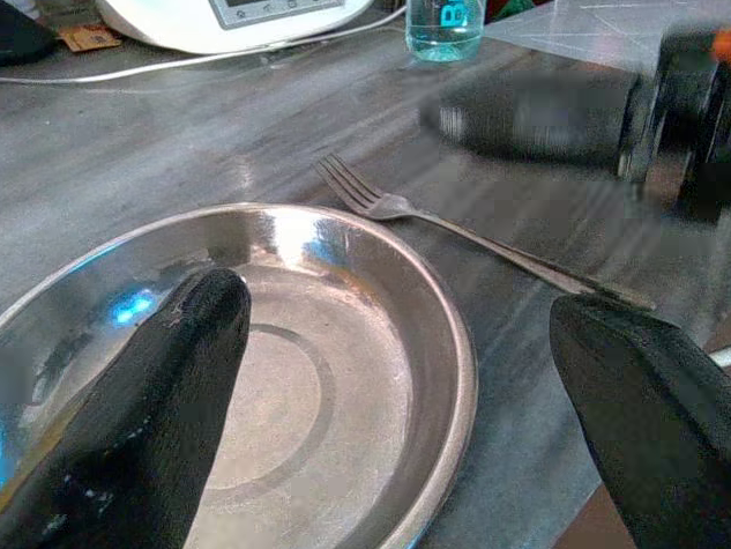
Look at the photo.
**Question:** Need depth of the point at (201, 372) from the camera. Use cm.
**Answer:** 7.3 cm.

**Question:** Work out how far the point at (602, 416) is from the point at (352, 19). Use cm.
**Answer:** 48.3 cm.

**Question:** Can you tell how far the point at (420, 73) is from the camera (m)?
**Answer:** 0.404 m.

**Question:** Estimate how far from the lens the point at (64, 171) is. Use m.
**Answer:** 0.309 m.

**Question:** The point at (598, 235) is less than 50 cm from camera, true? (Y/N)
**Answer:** Y.

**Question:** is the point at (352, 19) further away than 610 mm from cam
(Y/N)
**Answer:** N.

